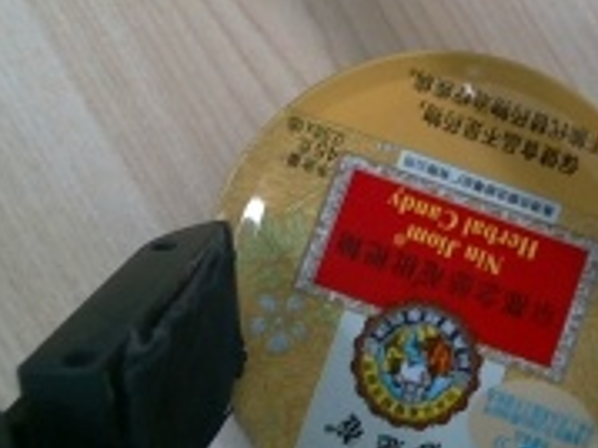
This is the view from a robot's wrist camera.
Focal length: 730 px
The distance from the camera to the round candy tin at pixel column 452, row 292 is 101mm.
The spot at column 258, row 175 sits 108mm from the camera.
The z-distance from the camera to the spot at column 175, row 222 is 134mm.
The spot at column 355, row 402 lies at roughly 102mm from the camera.
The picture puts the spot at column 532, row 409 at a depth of 98mm.
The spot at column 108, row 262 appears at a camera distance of 136mm.
